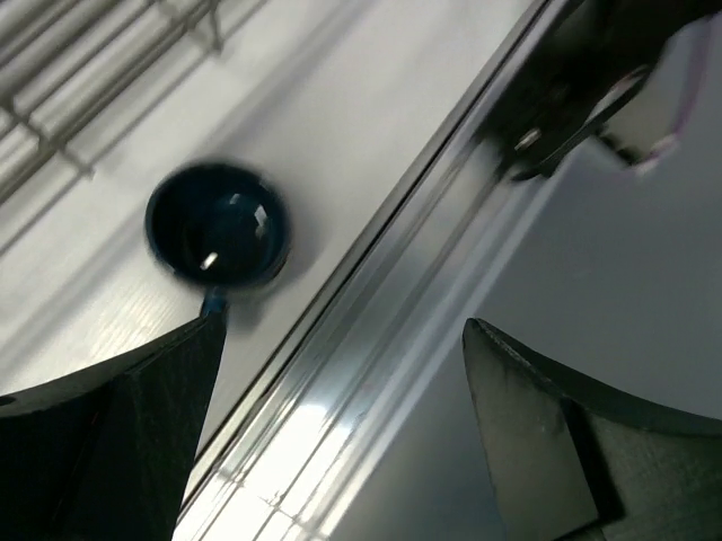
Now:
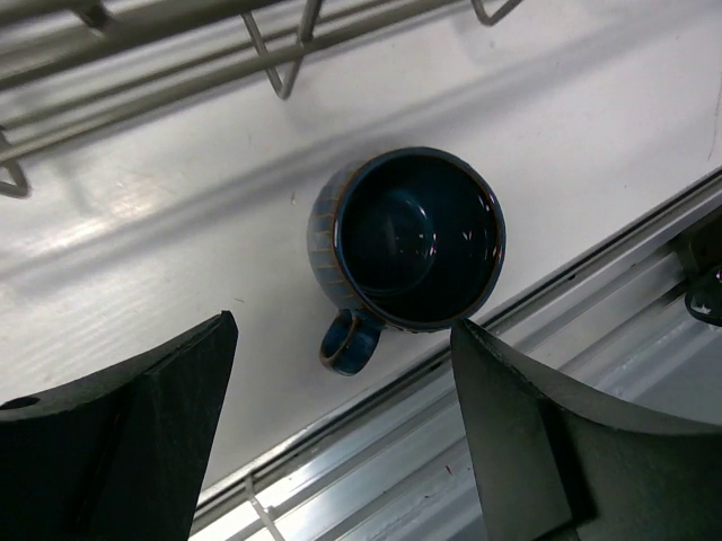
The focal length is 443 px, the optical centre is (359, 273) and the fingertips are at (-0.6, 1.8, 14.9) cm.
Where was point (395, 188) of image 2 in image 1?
[217, 198]
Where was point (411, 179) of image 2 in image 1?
[218, 187]
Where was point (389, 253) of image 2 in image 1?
[239, 247]
